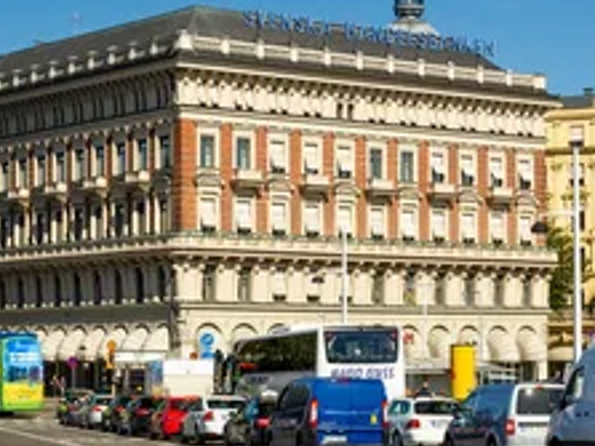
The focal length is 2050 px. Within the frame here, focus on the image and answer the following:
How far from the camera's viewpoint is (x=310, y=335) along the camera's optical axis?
66.4m

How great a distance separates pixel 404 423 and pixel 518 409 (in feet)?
37.9

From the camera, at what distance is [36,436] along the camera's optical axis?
228ft

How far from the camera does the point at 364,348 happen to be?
65.8m

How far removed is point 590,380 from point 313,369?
93.5ft

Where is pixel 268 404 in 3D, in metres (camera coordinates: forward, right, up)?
(53.06, -0.76, -4.70)

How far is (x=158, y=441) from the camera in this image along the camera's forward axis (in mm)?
68382

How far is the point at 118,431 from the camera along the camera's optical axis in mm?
79314

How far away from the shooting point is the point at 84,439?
67.7 meters

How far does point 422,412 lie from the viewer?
5620cm

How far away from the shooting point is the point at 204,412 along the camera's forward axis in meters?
65.6

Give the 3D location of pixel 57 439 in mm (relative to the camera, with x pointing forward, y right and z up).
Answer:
(66903, -7860, -7077)

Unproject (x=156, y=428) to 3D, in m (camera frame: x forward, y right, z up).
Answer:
(72.62, -5.02, -7.29)

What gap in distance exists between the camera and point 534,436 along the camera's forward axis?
44370 mm
